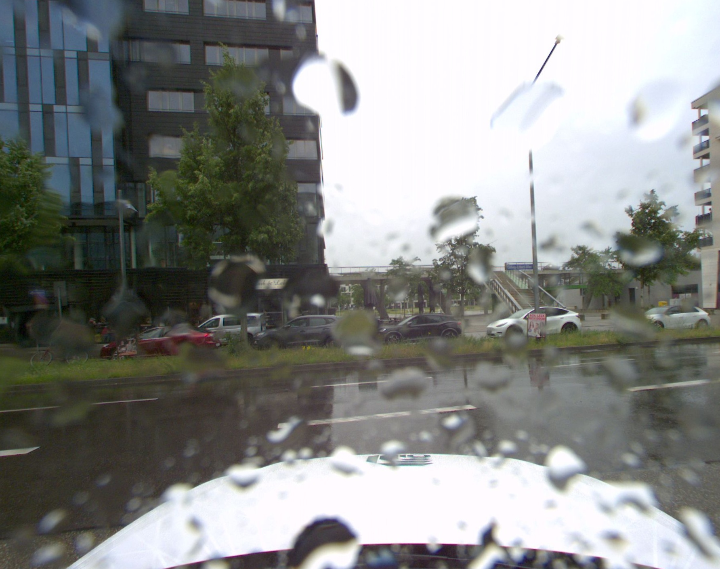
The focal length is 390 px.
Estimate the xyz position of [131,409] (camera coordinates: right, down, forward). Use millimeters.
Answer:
(-8409, 4628, 15151)

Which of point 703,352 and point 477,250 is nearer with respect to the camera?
point 477,250

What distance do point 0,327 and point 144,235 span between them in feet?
34.3

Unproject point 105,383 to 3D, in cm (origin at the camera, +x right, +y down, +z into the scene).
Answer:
(-683, 269, 1115)

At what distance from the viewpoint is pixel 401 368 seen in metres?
12.3

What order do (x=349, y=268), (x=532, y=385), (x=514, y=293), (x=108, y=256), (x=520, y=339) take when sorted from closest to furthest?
(x=532, y=385)
(x=520, y=339)
(x=108, y=256)
(x=514, y=293)
(x=349, y=268)

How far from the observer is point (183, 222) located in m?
13.7

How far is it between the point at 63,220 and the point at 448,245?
16511 millimetres

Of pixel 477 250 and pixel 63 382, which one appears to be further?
pixel 477 250

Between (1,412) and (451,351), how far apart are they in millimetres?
12703

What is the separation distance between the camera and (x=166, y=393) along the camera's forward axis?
37.9ft

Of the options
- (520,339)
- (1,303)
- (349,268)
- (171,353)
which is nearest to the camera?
(520,339)

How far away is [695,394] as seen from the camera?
230 inches

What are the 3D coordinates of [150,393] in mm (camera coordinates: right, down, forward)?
(-5952, 3129, 11688)

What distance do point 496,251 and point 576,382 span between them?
7741mm

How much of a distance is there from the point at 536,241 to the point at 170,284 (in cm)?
2399

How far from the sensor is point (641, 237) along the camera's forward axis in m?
15.6

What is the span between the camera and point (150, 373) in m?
11.8

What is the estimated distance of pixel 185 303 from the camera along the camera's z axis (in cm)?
3483

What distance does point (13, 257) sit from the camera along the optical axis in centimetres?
1494

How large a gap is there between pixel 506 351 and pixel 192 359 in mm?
11143

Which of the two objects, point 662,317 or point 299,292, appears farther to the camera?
point 299,292

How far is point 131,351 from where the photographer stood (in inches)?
611
